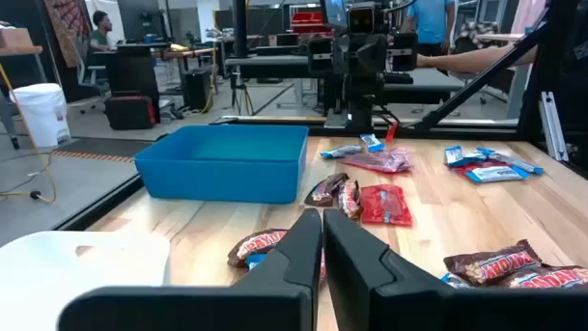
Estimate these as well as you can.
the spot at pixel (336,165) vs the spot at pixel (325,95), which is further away The spot at pixel (325,95)
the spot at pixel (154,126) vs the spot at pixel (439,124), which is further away The spot at pixel (154,126)
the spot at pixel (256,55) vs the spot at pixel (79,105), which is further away The spot at pixel (79,105)
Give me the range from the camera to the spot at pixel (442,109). 67.9 cm
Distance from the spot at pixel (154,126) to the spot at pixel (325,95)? 352.6 cm
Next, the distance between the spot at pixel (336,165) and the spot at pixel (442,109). 28.8 cm
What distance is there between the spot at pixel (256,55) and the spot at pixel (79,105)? 477.8 cm
